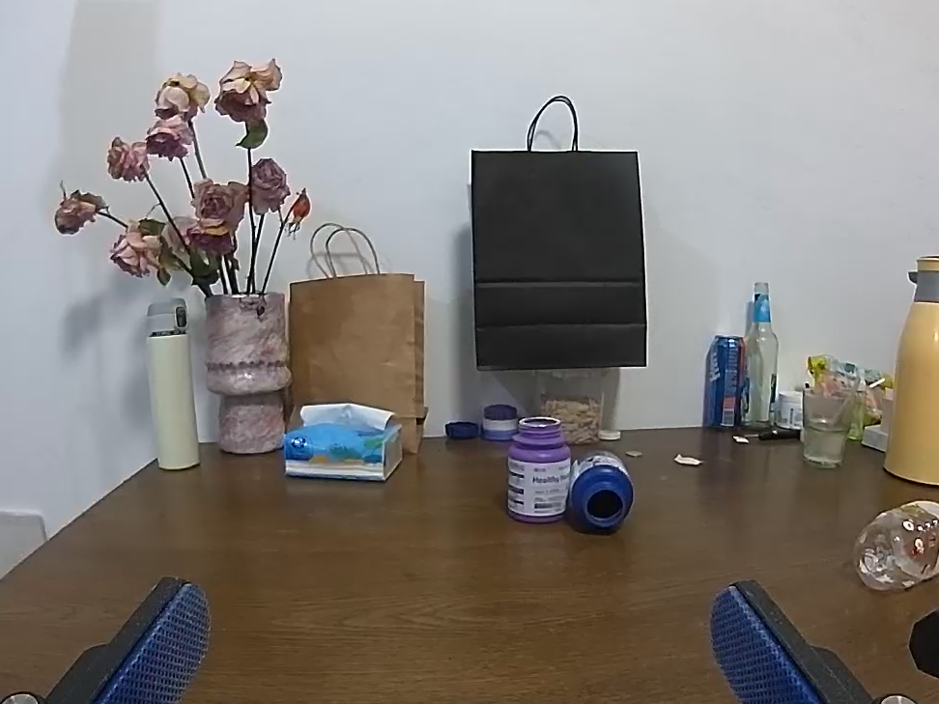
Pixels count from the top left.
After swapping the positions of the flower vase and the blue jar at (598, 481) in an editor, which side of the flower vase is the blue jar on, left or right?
left
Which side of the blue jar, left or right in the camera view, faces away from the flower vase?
right
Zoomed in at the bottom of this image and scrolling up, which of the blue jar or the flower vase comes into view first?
the blue jar
